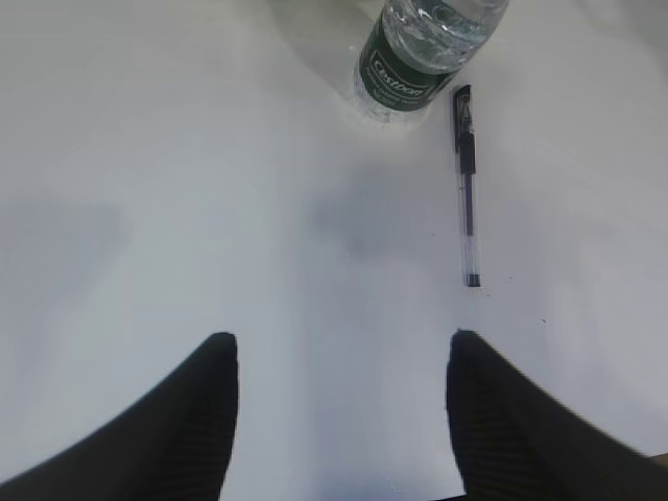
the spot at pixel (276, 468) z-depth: 32.6 centimetres
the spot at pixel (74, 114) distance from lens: 33.7 centimetres
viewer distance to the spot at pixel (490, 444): 9.2 centimetres
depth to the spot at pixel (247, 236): 34.5 centimetres
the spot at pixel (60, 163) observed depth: 33.0 centimetres
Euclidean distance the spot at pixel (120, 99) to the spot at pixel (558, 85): 32.8 centimetres
